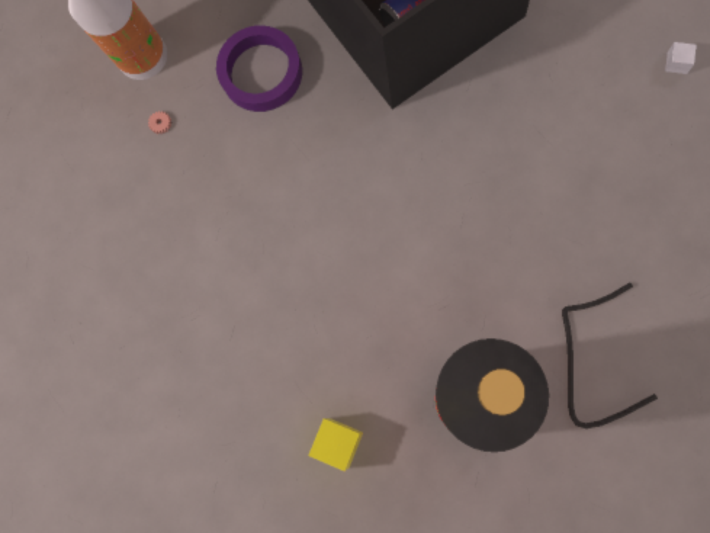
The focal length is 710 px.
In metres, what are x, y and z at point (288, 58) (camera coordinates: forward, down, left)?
(0.854, -0.249, 0.080)

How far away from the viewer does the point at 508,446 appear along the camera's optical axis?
1.749 feet

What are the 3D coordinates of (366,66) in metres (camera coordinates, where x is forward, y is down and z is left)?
(0.829, -0.234, -0.014)

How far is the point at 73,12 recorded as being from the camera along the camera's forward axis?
0.77 m

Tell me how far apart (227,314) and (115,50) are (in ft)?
1.08

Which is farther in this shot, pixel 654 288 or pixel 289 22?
pixel 289 22

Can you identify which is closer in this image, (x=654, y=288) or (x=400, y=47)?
(x=400, y=47)

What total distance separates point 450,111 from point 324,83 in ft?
0.52

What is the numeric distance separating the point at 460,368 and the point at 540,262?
0.31m

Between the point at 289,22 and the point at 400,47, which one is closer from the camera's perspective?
the point at 400,47

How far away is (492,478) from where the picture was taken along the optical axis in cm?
75.5

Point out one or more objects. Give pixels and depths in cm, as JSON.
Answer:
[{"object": "cube", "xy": [336, 443], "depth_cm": 74.0}, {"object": "bottle", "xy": [492, 395], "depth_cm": 47.2}]

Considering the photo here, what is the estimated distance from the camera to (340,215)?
83.3 cm

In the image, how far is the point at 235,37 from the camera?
868 mm

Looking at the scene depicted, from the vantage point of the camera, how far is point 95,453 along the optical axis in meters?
0.81

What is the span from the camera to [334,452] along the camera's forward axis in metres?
0.74

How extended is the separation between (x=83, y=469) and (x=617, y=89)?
75.8 centimetres

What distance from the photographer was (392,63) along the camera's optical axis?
749mm
